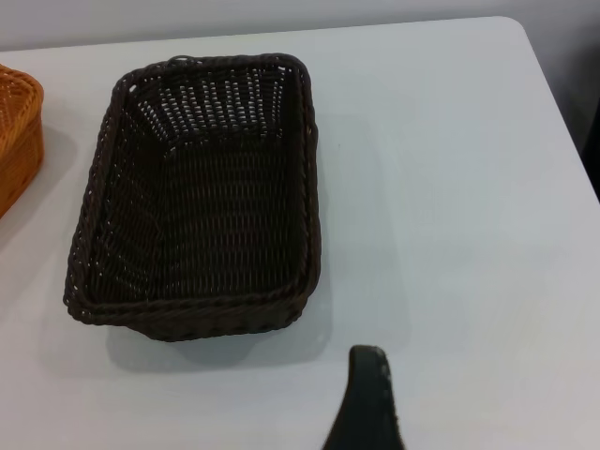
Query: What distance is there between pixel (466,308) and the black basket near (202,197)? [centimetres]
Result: around 27.7 cm
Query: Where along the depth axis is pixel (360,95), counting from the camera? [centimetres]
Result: around 65.5 cm
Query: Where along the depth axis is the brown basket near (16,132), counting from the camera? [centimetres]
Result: around 55.0 cm
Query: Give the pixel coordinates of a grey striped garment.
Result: I can't see the grey striped garment here.
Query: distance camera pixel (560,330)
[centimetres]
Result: around 48.7 cm
